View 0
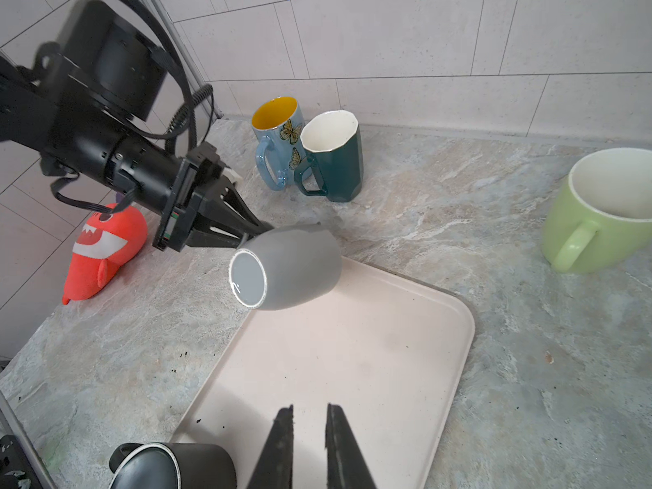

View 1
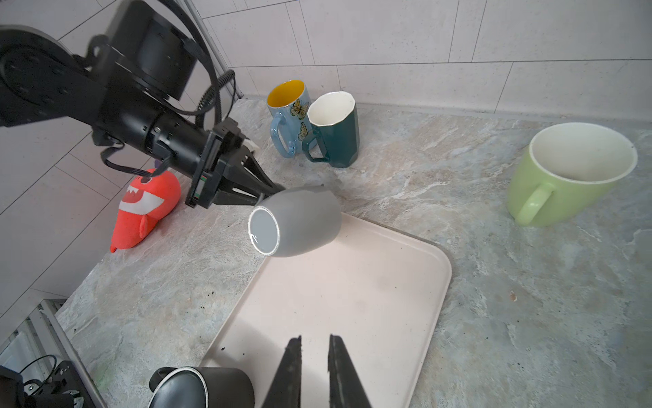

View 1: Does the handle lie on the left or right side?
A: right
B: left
A
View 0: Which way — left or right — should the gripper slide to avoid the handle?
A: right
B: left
B
